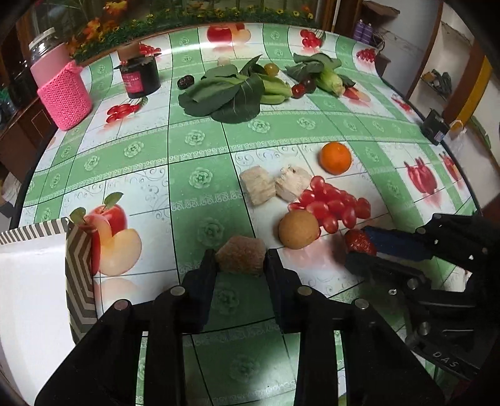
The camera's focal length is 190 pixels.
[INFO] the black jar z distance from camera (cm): 20.3
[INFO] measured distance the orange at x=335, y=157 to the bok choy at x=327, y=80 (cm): 18.3
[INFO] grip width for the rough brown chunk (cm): 2.8
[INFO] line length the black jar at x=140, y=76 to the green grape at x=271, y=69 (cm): 20.3
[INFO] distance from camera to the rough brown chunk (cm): 10.9
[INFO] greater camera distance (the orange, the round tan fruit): orange
